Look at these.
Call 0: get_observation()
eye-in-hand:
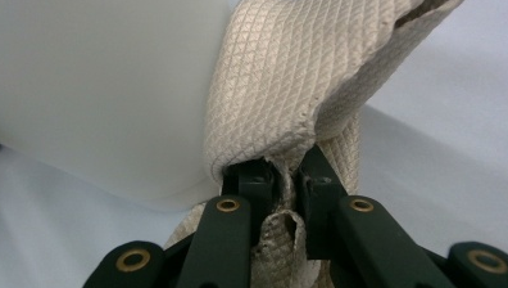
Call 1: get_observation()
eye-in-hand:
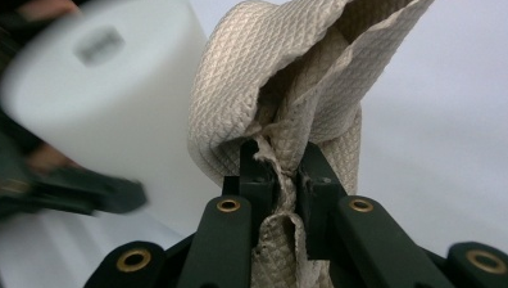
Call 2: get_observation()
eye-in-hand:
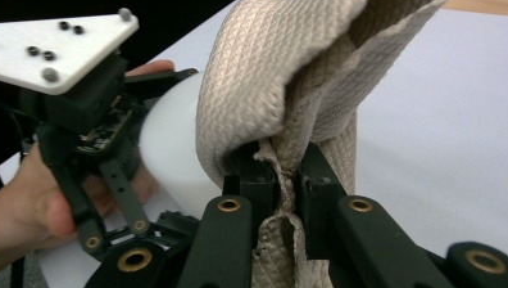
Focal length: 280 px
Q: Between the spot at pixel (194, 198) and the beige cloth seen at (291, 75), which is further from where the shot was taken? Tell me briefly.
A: That's the spot at pixel (194, 198).
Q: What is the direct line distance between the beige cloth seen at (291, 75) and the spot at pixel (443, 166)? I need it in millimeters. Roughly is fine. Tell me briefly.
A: Estimated: 203 mm.
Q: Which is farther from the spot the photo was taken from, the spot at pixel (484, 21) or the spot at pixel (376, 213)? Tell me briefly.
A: My answer is the spot at pixel (484, 21).
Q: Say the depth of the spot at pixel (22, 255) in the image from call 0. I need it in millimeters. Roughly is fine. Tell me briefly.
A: It's about 196 mm away.
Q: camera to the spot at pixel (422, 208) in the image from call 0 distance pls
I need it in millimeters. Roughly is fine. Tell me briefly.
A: About 140 mm from the camera.
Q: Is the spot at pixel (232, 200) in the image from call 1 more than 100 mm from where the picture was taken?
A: no
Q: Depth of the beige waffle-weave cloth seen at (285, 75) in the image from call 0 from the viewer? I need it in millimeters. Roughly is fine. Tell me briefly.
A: Roughly 83 mm.
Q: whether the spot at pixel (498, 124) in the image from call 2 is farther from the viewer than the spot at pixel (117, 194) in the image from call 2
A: yes
